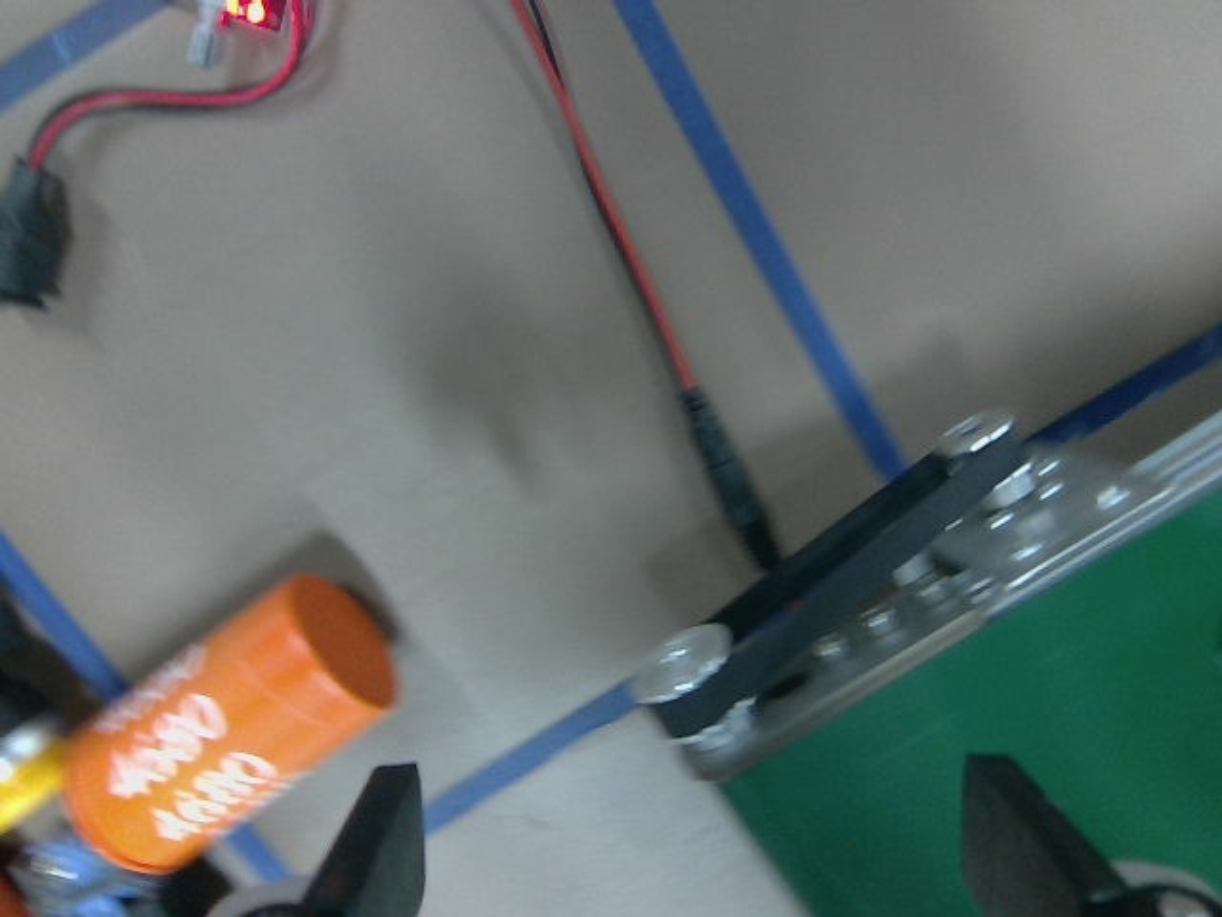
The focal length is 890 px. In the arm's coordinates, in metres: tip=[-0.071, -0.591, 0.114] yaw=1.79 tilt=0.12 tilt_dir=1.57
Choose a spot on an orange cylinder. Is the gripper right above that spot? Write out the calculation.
Orange cylinder: at (260, 698)
Where the gripper would land: (616, 596)
Offset right in the picture ≈ -0.098 m
Offset up in the picture ≈ -0.012 m
Picture right, in the arm's axes = (cos(yaw), sin(yaw)) = (cos(1.79), sin(1.79)) = (-0.217, 0.976)
Picture up, in the arm's axes = (-sin(yaw), cos(yaw)) = (-0.976, -0.217)
Move = offset right × picture right + offset up × picture up = -0.098 × (-0.217, 0.976) + (-0.012) × (-0.976, -0.217) = (0.033, -0.093) m
New position = tip + move = (-0.071, -0.591) + (0.033, -0.093) = (-0.038, -0.684) m
Length of the move = √(0.033² + (-0.093)²) = 0.099 m
Lined up (within 0.02 m)? 0.099 ≥ 0.02, so no
